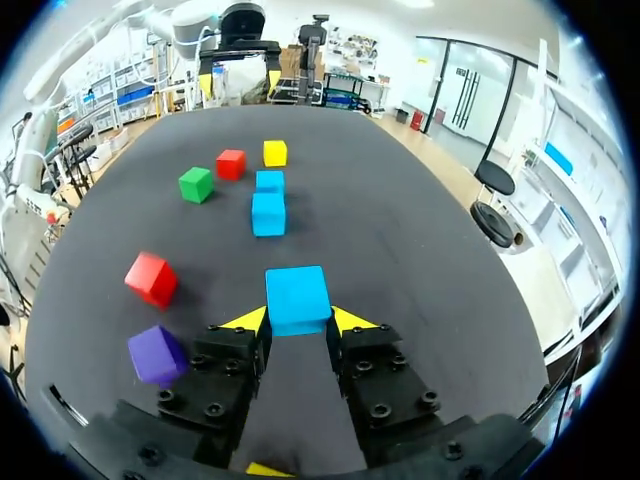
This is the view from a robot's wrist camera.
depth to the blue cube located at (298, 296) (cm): 9.3
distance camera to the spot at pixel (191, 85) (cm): 142.1
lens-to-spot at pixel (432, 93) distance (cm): 310.2
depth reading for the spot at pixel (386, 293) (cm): 17.2
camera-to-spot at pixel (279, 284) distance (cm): 9.8
